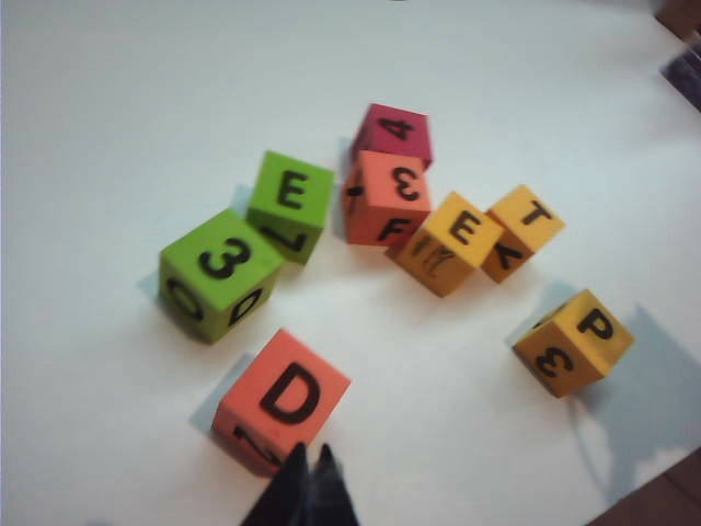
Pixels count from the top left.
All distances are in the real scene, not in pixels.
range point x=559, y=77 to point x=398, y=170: 37.7 centimetres
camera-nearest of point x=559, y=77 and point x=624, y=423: point x=624, y=423
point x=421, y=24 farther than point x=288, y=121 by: 15.2 centimetres
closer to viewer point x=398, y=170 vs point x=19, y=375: point x=19, y=375
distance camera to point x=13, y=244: 30.0 centimetres
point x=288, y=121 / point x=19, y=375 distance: 27.4 centimetres
